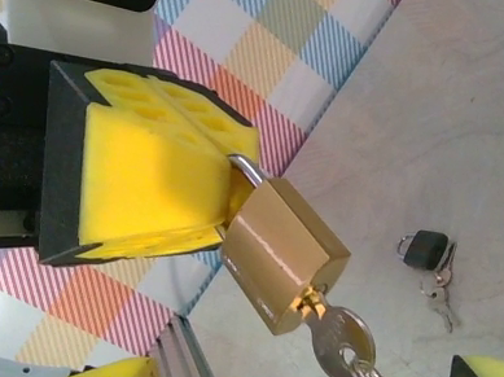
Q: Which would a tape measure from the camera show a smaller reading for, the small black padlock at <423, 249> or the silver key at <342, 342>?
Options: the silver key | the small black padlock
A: the silver key
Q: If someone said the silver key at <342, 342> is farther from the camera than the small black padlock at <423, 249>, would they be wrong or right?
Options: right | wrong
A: wrong
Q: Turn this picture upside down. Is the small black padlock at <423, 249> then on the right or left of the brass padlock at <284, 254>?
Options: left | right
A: left
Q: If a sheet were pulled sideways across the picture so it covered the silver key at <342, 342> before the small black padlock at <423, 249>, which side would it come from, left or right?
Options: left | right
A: left
